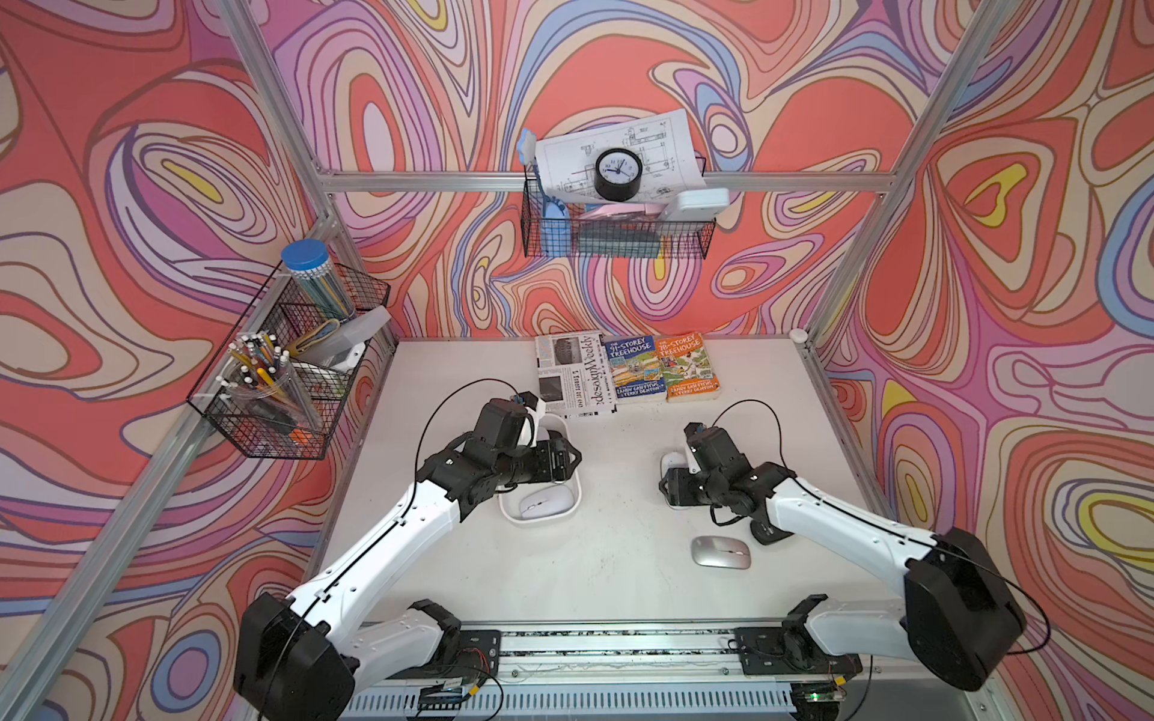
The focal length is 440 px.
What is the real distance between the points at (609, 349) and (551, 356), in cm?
15.7
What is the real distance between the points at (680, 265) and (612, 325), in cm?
24.8
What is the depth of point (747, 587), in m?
0.83
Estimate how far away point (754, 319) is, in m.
1.24
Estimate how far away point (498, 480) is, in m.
0.59
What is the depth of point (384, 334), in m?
1.21
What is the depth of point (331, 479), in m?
0.99
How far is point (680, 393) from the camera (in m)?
1.08
